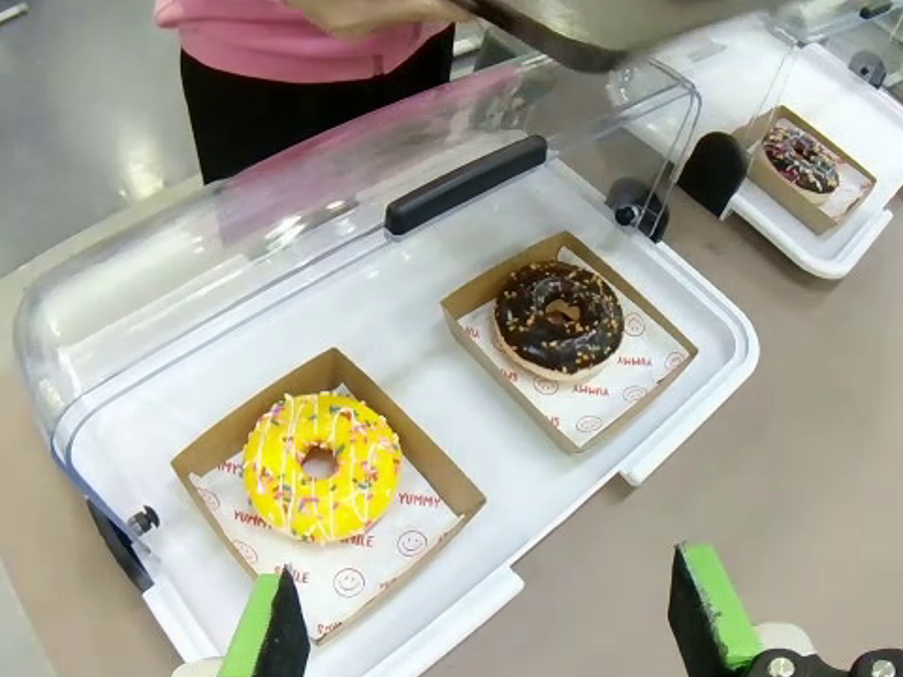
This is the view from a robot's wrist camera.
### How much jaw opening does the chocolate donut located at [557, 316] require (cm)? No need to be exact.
9 cm.

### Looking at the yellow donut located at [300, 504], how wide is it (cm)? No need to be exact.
9 cm.

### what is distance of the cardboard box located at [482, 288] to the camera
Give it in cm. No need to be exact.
49 cm.

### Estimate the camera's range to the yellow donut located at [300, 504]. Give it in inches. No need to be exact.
15 in.

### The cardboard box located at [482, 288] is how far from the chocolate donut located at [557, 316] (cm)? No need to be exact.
6 cm.

